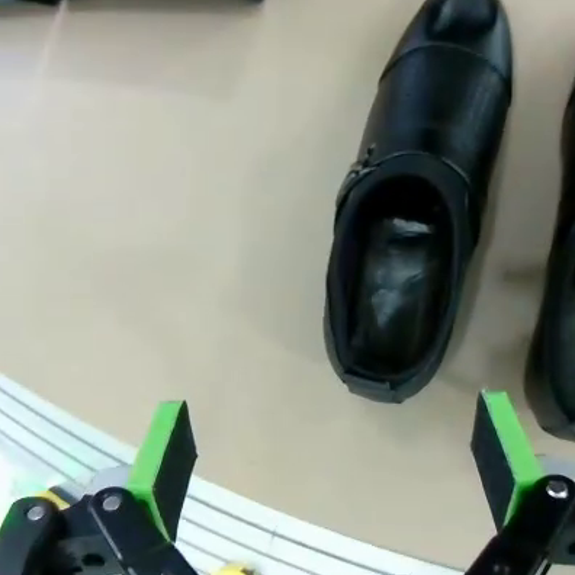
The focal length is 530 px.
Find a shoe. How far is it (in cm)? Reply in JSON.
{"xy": [414, 189], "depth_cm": 25.5}
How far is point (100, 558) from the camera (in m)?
0.087
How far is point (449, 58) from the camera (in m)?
0.292
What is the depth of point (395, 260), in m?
0.273
